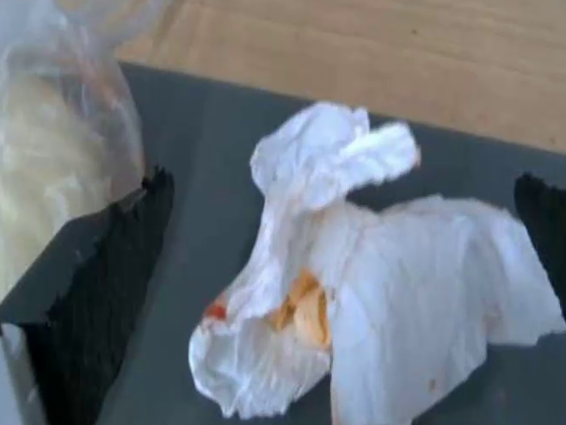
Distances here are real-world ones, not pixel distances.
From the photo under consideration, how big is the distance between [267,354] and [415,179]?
0.272 feet

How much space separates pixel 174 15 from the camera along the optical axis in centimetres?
20.1

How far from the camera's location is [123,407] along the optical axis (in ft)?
0.426

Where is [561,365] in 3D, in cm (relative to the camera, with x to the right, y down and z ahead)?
(9.6, 4.0, 13.9)

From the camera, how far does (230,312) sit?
0.122 metres

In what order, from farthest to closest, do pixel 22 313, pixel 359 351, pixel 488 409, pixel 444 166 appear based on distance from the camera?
pixel 444 166 → pixel 488 409 → pixel 359 351 → pixel 22 313

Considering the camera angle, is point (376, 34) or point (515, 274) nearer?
point (515, 274)

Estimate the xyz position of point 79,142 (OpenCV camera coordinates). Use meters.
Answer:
(-0.063, -0.016, 0.132)

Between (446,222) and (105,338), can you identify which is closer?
(105,338)

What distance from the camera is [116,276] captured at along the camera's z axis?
0.094 meters

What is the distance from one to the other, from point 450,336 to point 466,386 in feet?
0.107

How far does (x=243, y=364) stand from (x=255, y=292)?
16 mm

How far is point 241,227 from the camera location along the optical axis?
0.498 ft

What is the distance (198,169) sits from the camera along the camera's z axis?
0.164 meters

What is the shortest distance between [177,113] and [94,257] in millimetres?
97

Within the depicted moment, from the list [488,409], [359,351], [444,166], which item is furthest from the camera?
[444,166]

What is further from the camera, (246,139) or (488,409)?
(246,139)

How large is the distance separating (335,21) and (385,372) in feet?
0.465

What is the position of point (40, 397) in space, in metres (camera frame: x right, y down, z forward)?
(-0.041, 0.024, 0.075)

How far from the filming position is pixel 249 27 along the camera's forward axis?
0.200 m

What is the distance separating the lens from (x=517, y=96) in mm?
189

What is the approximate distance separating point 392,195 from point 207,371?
8.5cm

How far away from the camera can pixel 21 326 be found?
0.073 m
